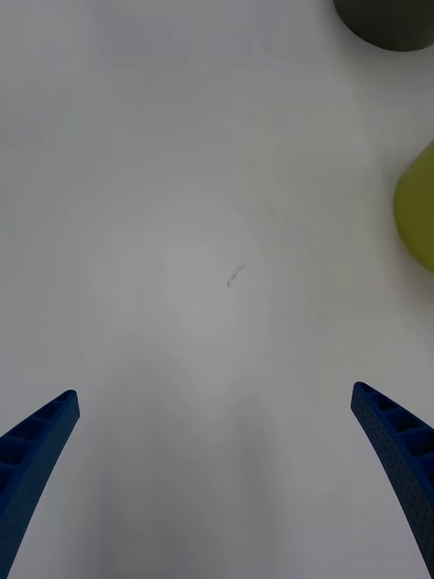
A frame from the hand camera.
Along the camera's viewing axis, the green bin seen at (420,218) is 0.357 metres out.
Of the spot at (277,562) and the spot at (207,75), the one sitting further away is the spot at (207,75).
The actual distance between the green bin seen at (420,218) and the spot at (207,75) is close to 0.269 metres.
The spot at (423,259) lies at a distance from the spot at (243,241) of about 0.191 metres.
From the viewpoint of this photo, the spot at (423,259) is 0.379 metres away.
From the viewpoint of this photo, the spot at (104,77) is 0.377 metres away.
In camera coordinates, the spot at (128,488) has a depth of 0.294 metres.
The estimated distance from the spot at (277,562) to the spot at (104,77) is 0.489 metres.
